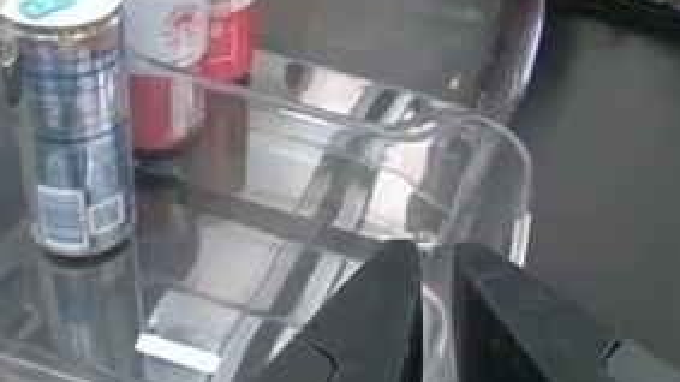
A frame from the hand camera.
Q: Let me know whether the spot at pixel (217, 70) is farther from the camera than 26 cm. (Y/N)
A: Y.
Q: Estimate depth: the spot at pixel (130, 342). Roughly is fine. Tell me briefly.
A: Somewhere near 37 cm.
Q: Seen from the camera, which is farther off, the spot at pixel (135, 27) or the spot at pixel (356, 279)? Tell me briefly.
A: The spot at pixel (135, 27) is farther.
Q: How far does the camera sit from the spot at pixel (54, 111)? Roughly is fine. Tell me briefly.
A: 35 cm, roughly.
Q: The spot at pixel (361, 303) — depth? Roughly is fine. Tell me briefly.
A: About 8 cm.
Q: In the actual world, the spot at pixel (217, 70) is how far from the spot at pixel (361, 303)? Roughly is fine. Tell me briefly.
A: Close to 43 cm.
Q: Estimate the camera's range to the spot at pixel (253, 10). Roughly is fine. Tell me briefly.
A: 49 cm or so.
